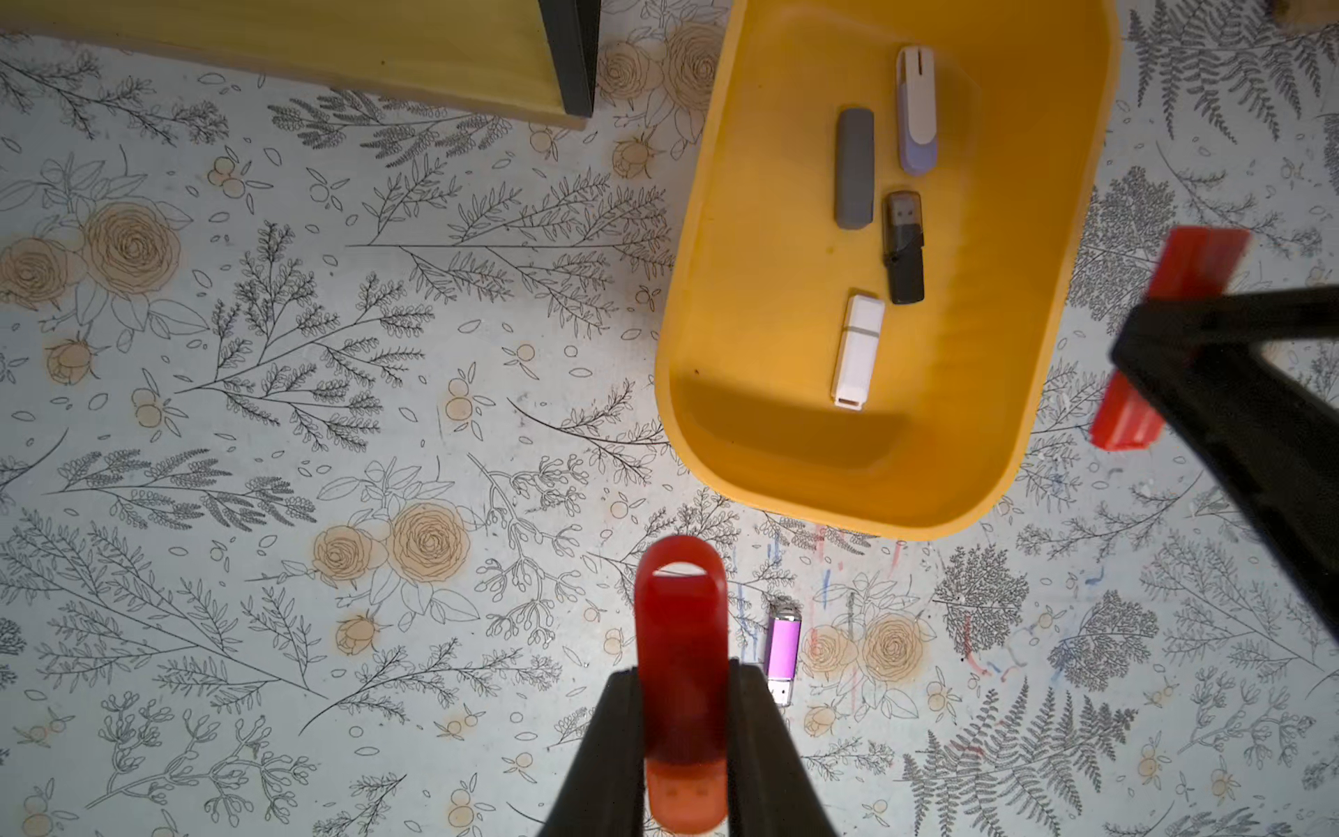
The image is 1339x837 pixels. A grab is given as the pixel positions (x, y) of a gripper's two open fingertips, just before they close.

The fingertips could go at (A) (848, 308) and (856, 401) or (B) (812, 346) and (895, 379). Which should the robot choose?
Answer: B

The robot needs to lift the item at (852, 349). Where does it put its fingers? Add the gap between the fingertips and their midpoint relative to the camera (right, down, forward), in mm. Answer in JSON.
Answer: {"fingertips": [[817, 347], [891, 363]], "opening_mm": 43, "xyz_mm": [96, -32, 254]}

